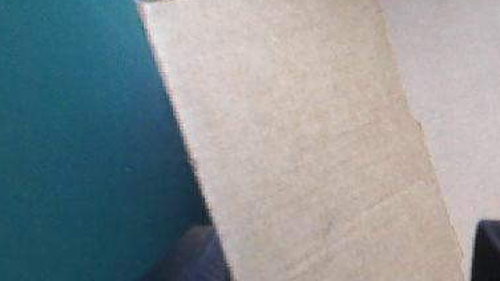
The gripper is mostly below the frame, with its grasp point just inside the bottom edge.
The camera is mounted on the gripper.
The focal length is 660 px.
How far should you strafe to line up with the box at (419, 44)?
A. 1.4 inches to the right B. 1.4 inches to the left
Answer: A
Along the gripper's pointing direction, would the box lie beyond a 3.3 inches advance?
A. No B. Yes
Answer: B
